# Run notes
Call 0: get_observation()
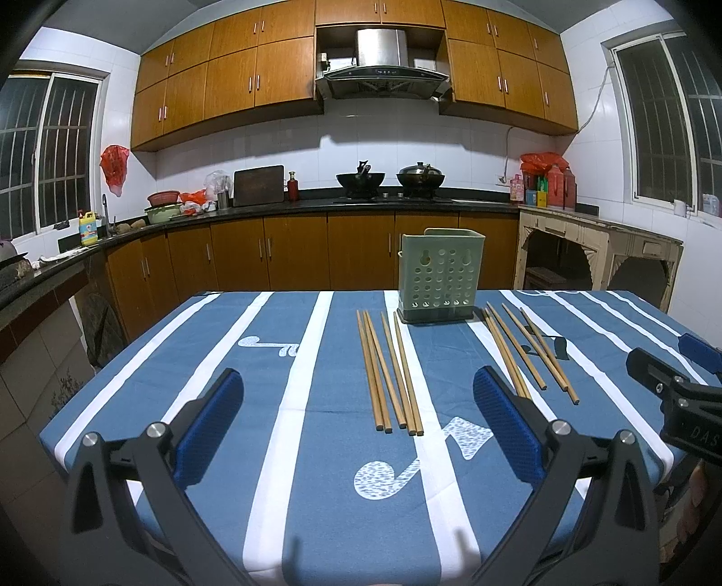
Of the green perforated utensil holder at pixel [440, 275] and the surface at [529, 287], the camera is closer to the green perforated utensil holder at pixel [440, 275].
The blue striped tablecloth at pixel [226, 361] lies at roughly 34.1 cm from the camera.
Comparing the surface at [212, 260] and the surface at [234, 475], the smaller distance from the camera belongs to the surface at [234, 475].
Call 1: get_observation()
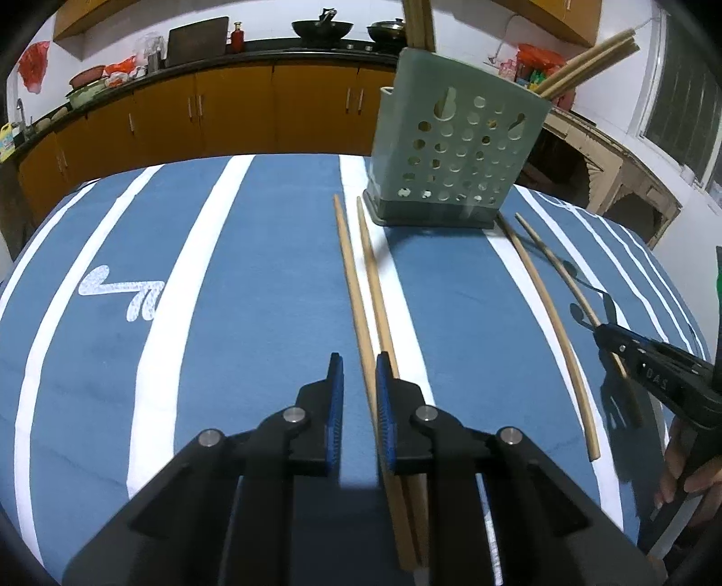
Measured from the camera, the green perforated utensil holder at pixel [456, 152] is 18.2 cm away.
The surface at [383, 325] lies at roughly 15.7 cm from the camera.
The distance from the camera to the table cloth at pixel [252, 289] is 16.5 cm.
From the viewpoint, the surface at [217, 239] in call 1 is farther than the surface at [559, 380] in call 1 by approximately 4.3 cm.
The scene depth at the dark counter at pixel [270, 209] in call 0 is 153.8 cm.
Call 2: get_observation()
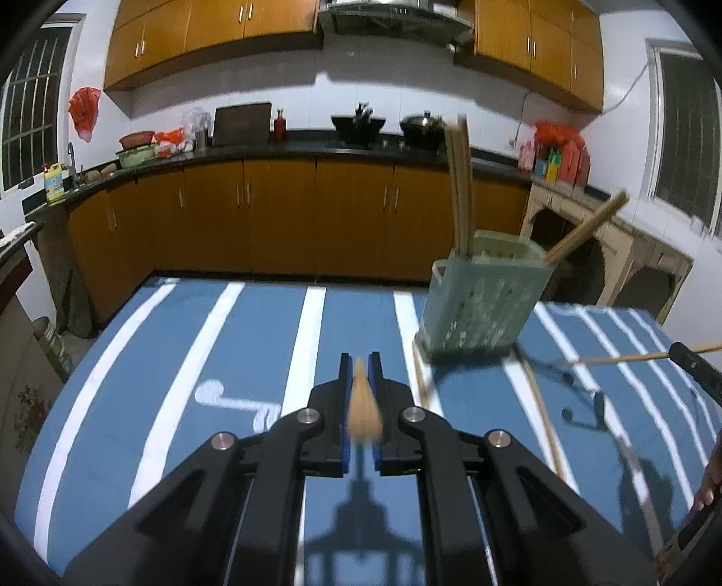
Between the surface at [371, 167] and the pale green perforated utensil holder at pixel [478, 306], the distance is 118.0 cm.
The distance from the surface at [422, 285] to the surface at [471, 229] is 149.4 cm.
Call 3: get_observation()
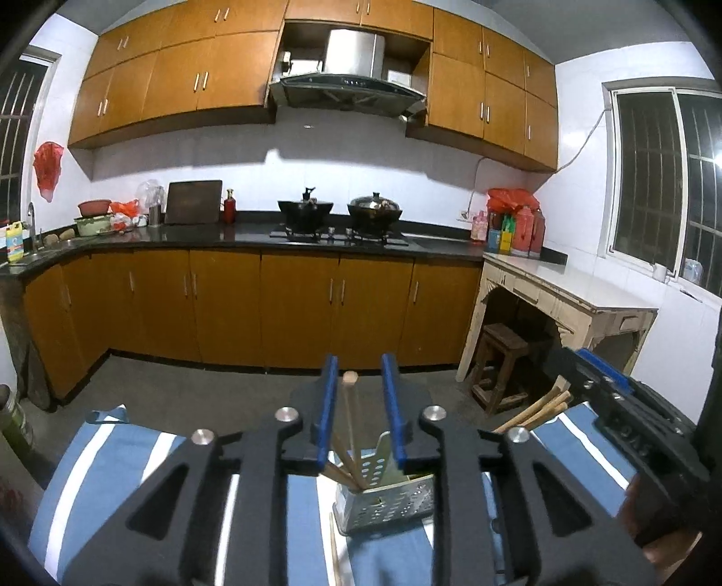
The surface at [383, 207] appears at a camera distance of 146.3 cm.
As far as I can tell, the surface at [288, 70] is 136.7 cm from the camera.
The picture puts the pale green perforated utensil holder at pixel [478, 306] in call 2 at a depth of 27.0 cm.
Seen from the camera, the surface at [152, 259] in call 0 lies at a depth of 141.2 cm.
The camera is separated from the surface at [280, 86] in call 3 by 114.0 cm.
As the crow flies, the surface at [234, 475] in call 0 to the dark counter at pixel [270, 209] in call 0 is 156.9 cm.
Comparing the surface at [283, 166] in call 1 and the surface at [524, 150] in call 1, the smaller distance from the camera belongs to the surface at [524, 150] in call 1.
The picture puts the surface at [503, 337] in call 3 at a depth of 124.9 cm.
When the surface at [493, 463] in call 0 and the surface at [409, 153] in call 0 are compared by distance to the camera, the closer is the surface at [493, 463] in call 0.
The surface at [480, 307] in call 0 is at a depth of 49.5 cm.
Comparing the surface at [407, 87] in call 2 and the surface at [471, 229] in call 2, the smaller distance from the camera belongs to the surface at [471, 229] in call 2.
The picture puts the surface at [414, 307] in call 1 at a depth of 17.3 cm.
